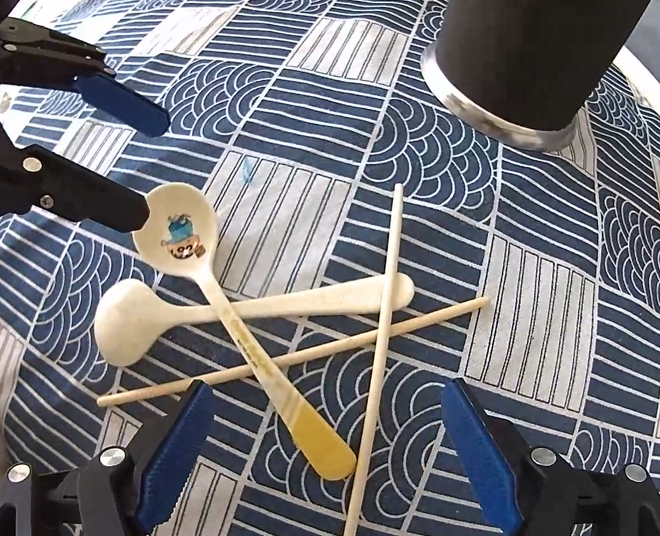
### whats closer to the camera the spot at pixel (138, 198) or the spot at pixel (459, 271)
the spot at pixel (138, 198)

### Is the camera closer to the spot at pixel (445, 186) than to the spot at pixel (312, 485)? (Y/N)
N

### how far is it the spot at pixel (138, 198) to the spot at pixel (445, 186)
about 14.5 cm

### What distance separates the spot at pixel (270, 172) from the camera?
about 18.1 cm

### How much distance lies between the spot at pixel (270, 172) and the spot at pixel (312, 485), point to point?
about 15.2 cm

